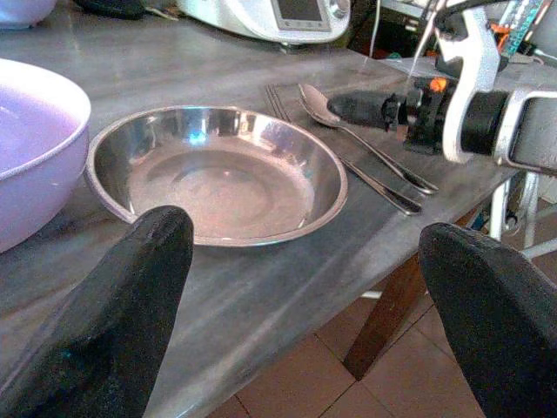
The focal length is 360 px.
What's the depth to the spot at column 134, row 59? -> 41.6 centimetres.
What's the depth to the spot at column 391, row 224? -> 24.9 centimetres.
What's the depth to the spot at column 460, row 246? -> 8.3 centimetres.
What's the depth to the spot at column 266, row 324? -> 17.0 centimetres.
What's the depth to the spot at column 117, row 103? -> 31.7 centimetres.
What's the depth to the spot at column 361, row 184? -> 28.1 centimetres.
